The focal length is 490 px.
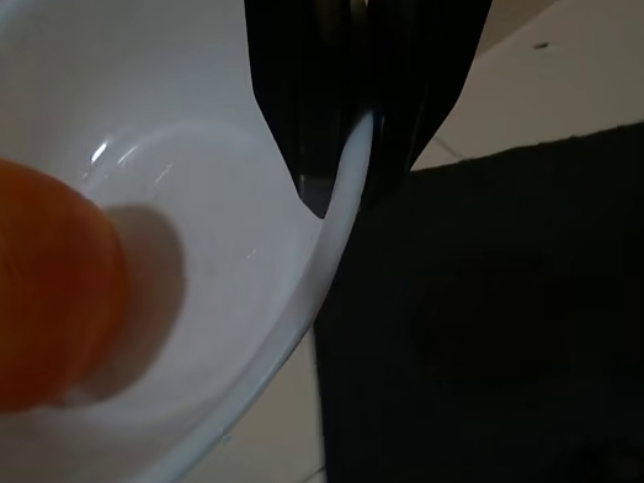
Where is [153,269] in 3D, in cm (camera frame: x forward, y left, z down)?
(14.1, 5.0, 0.8)

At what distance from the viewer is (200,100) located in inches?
6.02

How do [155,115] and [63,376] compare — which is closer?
[63,376]

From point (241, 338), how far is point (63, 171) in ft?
0.308

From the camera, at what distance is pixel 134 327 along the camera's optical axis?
0.136m

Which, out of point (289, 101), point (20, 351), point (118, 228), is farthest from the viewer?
point (118, 228)

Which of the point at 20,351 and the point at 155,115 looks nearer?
the point at 20,351

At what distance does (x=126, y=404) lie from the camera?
0.416ft

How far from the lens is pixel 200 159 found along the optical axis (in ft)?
0.494

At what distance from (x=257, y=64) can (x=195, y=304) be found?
0.266 ft

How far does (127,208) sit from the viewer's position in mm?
154

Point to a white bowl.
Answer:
[203,198]

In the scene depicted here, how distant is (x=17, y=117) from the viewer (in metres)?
0.161

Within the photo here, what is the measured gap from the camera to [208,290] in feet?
0.441

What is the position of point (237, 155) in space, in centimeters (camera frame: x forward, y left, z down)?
(14.5, 2.5, -2.5)

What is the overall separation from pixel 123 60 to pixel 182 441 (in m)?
0.128

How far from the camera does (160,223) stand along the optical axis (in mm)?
147

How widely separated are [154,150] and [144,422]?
85mm
